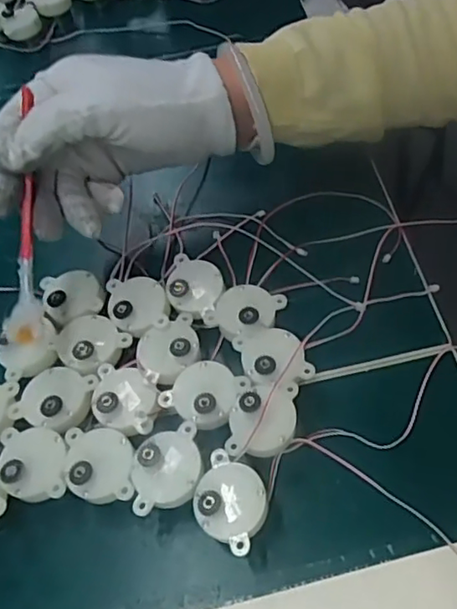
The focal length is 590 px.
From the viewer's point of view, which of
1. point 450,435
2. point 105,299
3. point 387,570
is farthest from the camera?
point 105,299

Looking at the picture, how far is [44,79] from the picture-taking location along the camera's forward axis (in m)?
0.29

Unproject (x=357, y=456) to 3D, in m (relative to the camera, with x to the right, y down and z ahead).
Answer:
(0.065, 0.074, 0.293)

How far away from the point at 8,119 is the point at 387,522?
26.5 cm

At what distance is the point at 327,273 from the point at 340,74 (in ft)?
0.38

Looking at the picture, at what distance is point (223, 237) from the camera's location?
0.38 m

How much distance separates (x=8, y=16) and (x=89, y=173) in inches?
10.68

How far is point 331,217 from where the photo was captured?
0.36 m

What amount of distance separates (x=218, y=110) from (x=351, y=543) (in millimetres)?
222

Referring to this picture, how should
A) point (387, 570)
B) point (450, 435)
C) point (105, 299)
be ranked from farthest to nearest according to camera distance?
point (105, 299)
point (450, 435)
point (387, 570)

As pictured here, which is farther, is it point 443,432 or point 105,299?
point 105,299

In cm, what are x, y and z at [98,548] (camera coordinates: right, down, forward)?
(-6.0, 11.3, 29.4)

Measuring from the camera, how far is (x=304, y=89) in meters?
0.32

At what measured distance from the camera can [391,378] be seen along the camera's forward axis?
0.32m

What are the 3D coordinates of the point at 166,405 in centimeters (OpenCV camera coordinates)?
(-2.9, 4.8, 29.9)

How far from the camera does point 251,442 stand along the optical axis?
282mm

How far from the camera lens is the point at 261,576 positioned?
27.5cm

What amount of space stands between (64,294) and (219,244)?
98 millimetres

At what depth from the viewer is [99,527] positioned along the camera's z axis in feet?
0.98

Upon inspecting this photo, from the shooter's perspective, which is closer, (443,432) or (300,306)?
(443,432)

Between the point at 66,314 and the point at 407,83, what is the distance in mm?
238

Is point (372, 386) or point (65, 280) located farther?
point (65, 280)

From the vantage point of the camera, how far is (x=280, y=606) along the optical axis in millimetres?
266
